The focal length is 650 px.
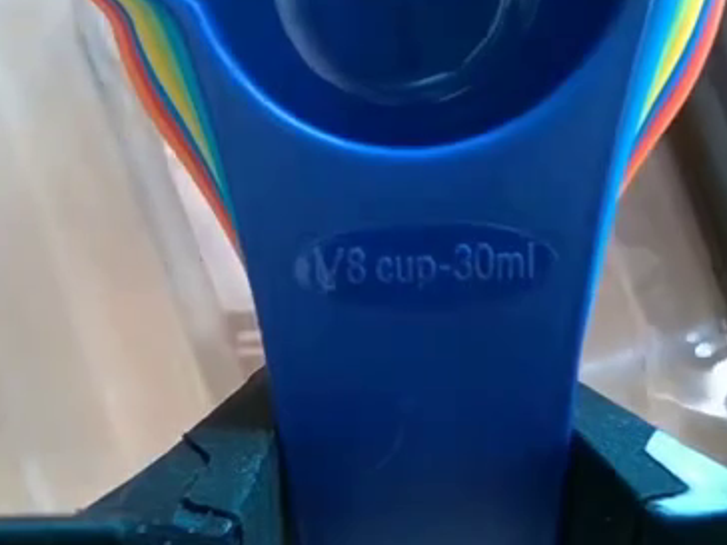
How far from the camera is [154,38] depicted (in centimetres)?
6.8

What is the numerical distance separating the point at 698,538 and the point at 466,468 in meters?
0.027

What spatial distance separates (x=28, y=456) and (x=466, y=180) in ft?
0.590

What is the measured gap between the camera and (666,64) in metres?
0.068

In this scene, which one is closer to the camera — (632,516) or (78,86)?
(632,516)

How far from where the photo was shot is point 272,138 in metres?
0.065

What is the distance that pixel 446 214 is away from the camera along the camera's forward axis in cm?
6.6

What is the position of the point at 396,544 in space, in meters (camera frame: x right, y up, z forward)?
(0.004, -0.034, 0.081)

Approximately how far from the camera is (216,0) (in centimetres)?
6.7

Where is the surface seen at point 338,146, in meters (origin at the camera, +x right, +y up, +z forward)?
(-0.003, 0.013, 0.064)

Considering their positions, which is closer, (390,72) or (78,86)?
(390,72)

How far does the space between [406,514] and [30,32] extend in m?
0.188

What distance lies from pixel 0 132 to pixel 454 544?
183 millimetres

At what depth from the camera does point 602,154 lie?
0.213 feet

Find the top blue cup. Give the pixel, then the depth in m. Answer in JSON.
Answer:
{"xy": [418, 90], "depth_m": 0.075}

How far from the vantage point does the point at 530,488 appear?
7.7cm

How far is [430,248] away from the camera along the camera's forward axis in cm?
6.7
